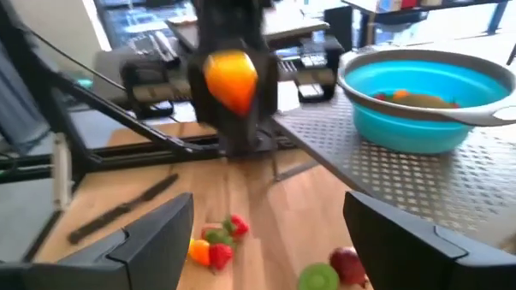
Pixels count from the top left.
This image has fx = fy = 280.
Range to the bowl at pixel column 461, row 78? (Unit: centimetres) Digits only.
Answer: 38
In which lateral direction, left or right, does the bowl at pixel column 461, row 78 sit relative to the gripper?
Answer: right
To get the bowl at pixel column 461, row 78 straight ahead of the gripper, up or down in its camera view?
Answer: up
